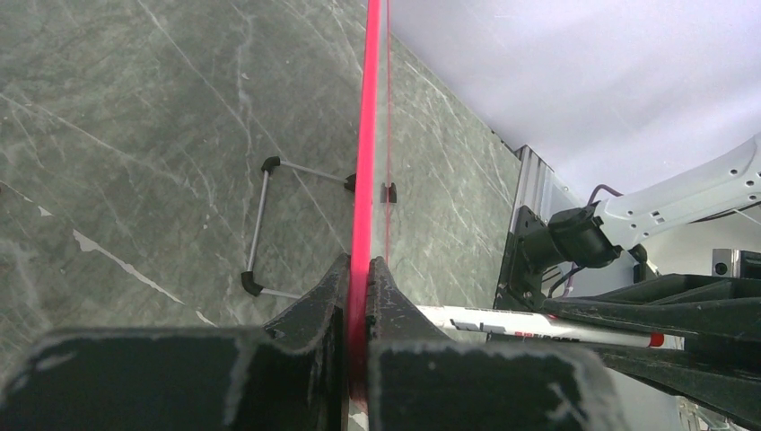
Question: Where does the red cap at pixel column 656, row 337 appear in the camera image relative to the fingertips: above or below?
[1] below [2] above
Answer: 1

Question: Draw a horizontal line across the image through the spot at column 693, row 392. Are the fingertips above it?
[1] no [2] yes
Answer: 2

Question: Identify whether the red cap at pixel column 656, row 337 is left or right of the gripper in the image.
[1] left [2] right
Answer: 2

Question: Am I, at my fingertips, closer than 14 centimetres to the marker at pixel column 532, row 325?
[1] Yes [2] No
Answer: 1

